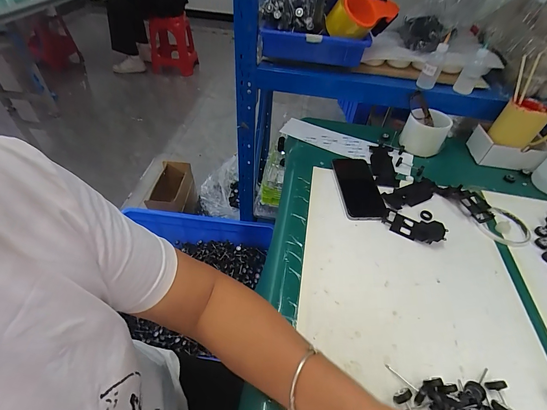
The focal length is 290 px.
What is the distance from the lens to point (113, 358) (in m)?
0.22

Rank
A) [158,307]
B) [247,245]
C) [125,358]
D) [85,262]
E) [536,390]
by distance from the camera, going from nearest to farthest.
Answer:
1. [85,262]
2. [125,358]
3. [158,307]
4. [536,390]
5. [247,245]

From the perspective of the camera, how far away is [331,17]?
0.60 m

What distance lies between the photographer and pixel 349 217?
0.50 metres

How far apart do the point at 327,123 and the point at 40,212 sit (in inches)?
24.81

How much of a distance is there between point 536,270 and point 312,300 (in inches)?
14.62

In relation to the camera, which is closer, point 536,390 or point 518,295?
point 536,390

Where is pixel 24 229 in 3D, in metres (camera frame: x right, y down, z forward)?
(-0.156, 0.015, 0.180)

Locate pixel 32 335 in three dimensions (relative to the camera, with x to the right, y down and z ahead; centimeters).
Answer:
(-14.4, 7.8, 17.2)

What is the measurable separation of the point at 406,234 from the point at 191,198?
1165 mm

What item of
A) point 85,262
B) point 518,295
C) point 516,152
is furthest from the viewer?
point 516,152

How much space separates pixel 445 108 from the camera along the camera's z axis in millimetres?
664

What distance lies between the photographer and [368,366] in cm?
34.1

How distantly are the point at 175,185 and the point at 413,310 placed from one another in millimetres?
1310

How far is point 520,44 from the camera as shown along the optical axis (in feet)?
2.06

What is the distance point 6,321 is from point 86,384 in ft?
0.23

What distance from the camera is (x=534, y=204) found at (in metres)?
0.56

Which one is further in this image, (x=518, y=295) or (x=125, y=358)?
(x=518, y=295)

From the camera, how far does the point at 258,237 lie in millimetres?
1076

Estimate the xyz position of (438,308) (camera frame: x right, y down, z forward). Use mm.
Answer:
(229, 144, 398)

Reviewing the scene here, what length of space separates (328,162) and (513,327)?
1.278 feet

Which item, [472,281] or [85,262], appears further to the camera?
[472,281]

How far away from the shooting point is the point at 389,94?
714mm
